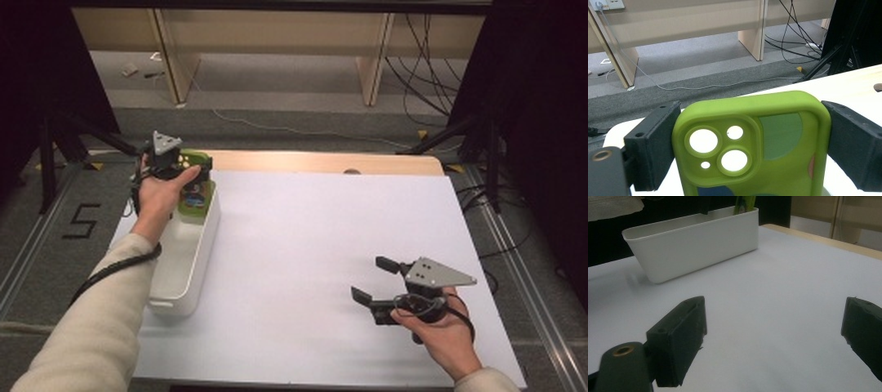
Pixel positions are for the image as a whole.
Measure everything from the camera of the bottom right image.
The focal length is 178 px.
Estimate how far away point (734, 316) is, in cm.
26.5
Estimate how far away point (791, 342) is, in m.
0.22
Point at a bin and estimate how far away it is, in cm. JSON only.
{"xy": [695, 241], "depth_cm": 35.1}
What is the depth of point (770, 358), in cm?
20.5
